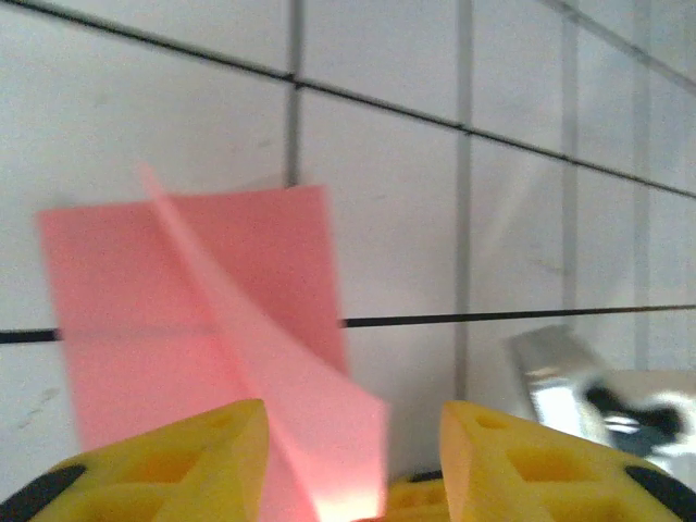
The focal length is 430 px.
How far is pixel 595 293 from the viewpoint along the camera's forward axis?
29.6cm

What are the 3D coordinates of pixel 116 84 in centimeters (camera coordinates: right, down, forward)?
(-7.6, -5.9, 14.1)

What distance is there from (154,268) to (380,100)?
124mm

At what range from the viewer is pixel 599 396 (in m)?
0.14

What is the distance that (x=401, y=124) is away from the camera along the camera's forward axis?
206 millimetres

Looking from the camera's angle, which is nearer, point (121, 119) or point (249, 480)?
point (249, 480)

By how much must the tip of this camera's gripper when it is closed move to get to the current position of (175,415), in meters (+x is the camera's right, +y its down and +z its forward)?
(-0.061, 0.019, 0.056)

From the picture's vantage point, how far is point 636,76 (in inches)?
13.05

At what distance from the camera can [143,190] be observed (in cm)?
14.5

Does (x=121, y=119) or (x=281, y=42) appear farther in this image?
(x=281, y=42)

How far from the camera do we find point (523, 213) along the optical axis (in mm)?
254

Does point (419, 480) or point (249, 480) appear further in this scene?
point (419, 480)

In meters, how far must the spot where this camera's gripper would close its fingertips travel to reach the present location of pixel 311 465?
0.09

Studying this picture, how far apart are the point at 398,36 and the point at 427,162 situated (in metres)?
0.06

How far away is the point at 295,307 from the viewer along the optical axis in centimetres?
17.5

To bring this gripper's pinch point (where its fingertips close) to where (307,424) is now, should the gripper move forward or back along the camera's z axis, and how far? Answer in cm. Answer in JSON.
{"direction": "forward", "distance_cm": 7.7}

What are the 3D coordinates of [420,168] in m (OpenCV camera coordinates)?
(0.036, -0.047, 0.211)

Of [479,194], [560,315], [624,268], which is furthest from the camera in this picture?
[624,268]

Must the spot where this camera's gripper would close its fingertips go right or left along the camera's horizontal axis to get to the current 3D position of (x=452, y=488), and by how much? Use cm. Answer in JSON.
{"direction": "right", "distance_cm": 1.9}

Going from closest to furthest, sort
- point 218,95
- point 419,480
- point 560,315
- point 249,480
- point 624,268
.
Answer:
point 249,480 < point 218,95 < point 419,480 < point 560,315 < point 624,268

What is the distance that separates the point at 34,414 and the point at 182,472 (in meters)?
0.09

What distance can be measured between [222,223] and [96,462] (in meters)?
0.10

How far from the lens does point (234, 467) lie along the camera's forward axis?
69mm

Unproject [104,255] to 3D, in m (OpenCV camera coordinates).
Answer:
(-0.078, -0.003, 0.139)

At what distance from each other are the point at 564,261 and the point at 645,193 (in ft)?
0.41

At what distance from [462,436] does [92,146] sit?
0.14 metres

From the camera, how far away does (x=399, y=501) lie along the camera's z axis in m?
0.18
